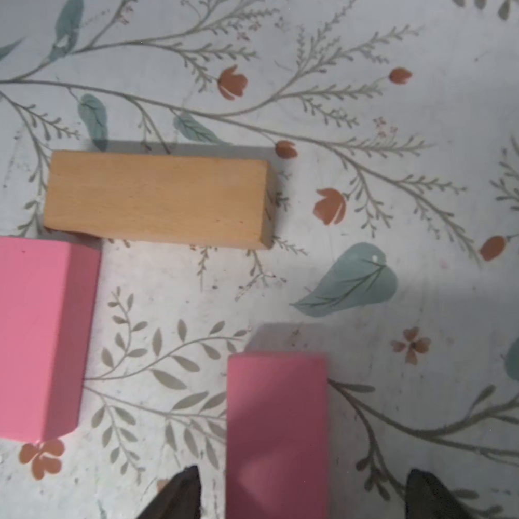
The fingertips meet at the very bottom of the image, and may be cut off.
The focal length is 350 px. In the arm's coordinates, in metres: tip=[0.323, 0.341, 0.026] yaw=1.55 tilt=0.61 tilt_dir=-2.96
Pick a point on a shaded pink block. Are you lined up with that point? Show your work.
Shaded pink block: at (275, 418)
Where the gripper would land if lowered vertically: (309, 491)
Gap right in the image ≈ -0.008 m
Gap up in the image ≈ 0.019 m
Image right, in the arm's axes = (cos(yaw), sin(yaw)) = (cos(1.55), sin(1.55)) = (0.021, 1.000)
Image up, in the arm's axes = (-sin(yaw), cos(yaw)) = (-1.000, 0.021)
Move = gap right · image right + gap up · image up = -0.008 · (0.021, 1.000) + 0.019 · (-1.000, 0.021) = (-0.019, -0.008) m
Goal = tip + move = (0.323, 0.341) + (-0.019, -0.008) = (0.304, 0.333) m
Distance to move = √((-0.019)² + (-0.008)²) = 0.021 m
Lined up (within 0.02 m)? 0.021 ≥ 0.02, so no
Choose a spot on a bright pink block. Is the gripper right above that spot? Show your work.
Bright pink block: at (32, 337)
Where the gripper would land if lowered vertically: (309, 491)
Gap right in the image ≈ -0.090 m
Gap up in the image ≈ 0.038 m
Image right, in the arm's axes = (cos(yaw), sin(yaw)) = (cos(1.55), sin(1.55)) = (0.021, 1.000)
Image up, in the arm's axes = (-sin(yaw), cos(yaw)) = (-1.000, 0.021)
Move = gap right · image right + gap up · image up = -0.090 · (0.021, 1.000) + 0.038 · (-1.000, 0.021) = (-0.040, -0.089) m
Goal = tip + move = (0.323, 0.341) + (-0.040, -0.089) = (0.283, 0.252) m
Distance to move = √((-0.040)² + (-0.089)²) = 0.098 m
Lined up (within 0.02 m)? 0.098 ≥ 0.02, so no
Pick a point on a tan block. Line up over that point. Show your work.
Tan block: at (155, 200)
Where the gripper would land if lowered vertically: (309, 491)
Gap right in the image ≈ -0.050 m
Gap up in the image ≈ 0.079 m
Image right, in the arm's axes = (cos(yaw), sin(yaw)) = (cos(1.55), sin(1.55)) = (0.021, 1.000)
Image up, in the arm's axes = (-sin(yaw), cos(yaw)) = (-1.000, 0.021)
Move = gap right · image right + gap up · image up = -0.050 · (0.021, 1.000) + 0.079 · (-1.000, 0.021) = (-0.080, -0.048) m
Goal = tip + move = (0.323, 0.341) + (-0.080, -0.048) = (0.243, 0.293) m
Distance to move = √((-0.080)² + (-0.048)²) = 0.093 m
Lined up already (within 0.02 m)? 0.093 ≥ 0.02, so no
